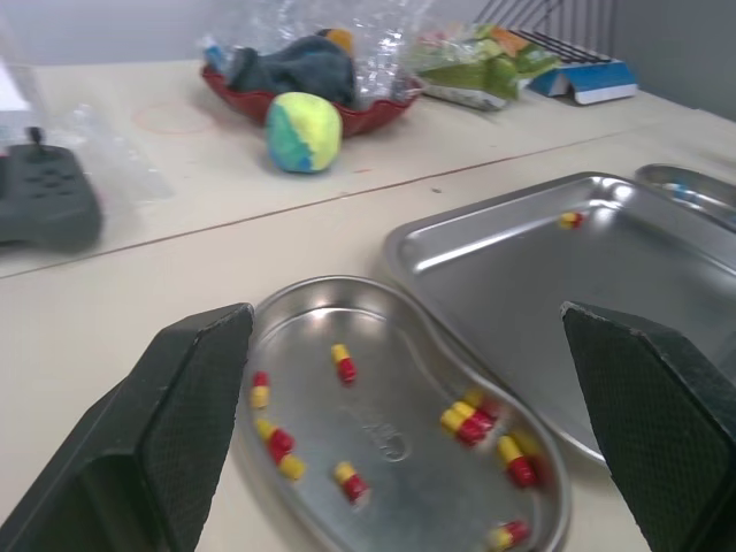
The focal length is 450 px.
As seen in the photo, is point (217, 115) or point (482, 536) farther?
point (217, 115)

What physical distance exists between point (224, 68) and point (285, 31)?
0.09m

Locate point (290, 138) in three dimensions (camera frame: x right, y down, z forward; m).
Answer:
(-0.067, -0.115, 0.373)

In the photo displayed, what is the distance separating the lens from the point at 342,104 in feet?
1.50

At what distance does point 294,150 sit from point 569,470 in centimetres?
30.3

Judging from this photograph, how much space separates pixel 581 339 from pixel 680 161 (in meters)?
0.60

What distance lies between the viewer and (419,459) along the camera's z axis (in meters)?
0.21

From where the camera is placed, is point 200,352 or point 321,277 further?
point 321,277

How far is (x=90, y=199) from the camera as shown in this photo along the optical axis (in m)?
0.27

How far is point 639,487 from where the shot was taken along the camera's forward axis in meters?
0.07

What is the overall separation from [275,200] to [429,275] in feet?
0.46

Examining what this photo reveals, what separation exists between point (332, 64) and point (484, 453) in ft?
1.28

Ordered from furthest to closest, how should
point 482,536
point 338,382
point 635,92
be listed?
1. point 635,92
2. point 338,382
3. point 482,536

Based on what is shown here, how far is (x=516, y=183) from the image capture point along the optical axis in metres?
0.45

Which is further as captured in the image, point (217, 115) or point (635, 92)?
point (635, 92)

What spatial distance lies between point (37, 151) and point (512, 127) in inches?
19.91

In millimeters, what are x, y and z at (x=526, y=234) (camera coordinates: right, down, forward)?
(132, -37, 383)

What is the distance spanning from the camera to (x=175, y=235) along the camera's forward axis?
31.5 cm

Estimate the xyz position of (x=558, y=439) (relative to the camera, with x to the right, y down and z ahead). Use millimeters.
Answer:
(86, 75, 207)

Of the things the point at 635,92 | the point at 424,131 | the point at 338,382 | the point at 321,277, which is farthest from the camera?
the point at 635,92

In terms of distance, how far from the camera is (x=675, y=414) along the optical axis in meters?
0.07

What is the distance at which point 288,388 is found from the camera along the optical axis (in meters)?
0.23

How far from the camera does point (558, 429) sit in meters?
0.20
